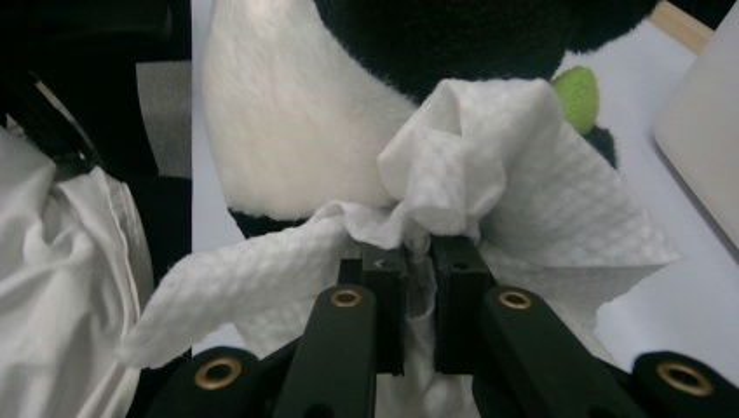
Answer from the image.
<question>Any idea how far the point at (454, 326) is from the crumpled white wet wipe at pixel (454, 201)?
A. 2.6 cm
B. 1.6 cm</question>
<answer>A</answer>
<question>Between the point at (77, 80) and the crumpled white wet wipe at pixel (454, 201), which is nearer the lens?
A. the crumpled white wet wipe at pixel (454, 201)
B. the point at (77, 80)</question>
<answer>A</answer>
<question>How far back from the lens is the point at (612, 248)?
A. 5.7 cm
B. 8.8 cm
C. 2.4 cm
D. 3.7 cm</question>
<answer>B</answer>
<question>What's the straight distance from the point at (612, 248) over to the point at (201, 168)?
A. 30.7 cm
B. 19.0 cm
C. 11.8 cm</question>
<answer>A</answer>
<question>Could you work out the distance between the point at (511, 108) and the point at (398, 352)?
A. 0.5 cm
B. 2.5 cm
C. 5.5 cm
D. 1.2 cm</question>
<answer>C</answer>
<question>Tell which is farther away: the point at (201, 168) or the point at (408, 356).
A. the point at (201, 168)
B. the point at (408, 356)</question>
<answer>A</answer>
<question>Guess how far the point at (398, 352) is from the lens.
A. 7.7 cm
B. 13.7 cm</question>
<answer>A</answer>
